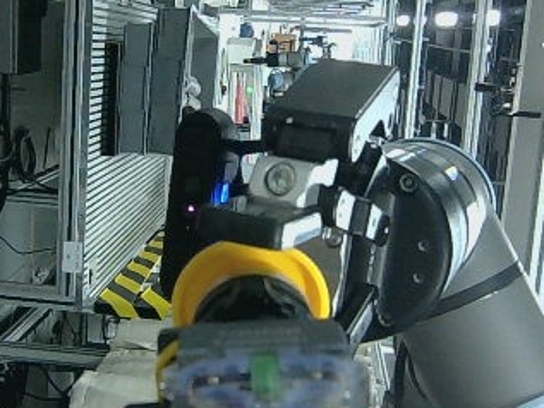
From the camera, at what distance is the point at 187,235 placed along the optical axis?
1.107 ft

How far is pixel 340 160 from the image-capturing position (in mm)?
226

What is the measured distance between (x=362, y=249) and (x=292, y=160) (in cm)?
5.3

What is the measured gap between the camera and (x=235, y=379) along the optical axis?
0.494ft

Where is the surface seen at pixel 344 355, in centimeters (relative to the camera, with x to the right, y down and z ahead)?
(1.4, 2.9, 15.5)

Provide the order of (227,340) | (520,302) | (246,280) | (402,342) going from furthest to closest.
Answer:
(402,342) > (520,302) > (246,280) > (227,340)

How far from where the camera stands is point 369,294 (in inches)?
10.53

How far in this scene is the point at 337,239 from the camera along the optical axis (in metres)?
0.248

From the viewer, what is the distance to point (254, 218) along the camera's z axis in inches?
8.76

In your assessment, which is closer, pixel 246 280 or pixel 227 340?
pixel 227 340

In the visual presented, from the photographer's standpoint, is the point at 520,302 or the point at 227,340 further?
the point at 520,302

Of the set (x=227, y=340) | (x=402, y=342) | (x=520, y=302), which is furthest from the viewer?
(x=402, y=342)

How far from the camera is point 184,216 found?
341mm

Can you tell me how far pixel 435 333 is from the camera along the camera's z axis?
0.404 m

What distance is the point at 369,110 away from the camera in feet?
0.754

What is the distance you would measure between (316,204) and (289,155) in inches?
0.71

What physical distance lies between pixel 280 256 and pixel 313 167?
1.03 inches

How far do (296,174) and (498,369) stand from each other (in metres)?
0.219

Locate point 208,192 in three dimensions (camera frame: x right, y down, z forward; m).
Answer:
(-0.026, -0.005, 0.330)

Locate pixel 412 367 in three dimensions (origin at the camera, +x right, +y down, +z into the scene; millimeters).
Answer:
(73, 85, 425)

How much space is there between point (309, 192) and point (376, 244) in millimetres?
53

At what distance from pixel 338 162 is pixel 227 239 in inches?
1.52
